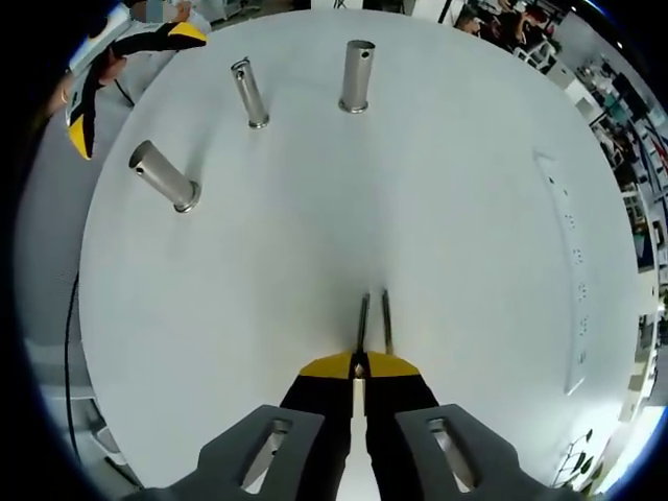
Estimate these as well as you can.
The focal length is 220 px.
i need the depth for the spot at 242,251 -> I'd estimate 130 mm.
Pick the farther one: the spot at 525,150 or the cotter pin located at 387,321. -> The spot at 525,150 is more distant.
How far is the spot at 494,173 located from the cotter pin located at 387,321? -> roughly 160 mm
Estimate the camera's range to the spot at 399,412. -> That's 56 mm.
How far does the camera sit from the spot at 371,182? -> Looks like 146 mm.
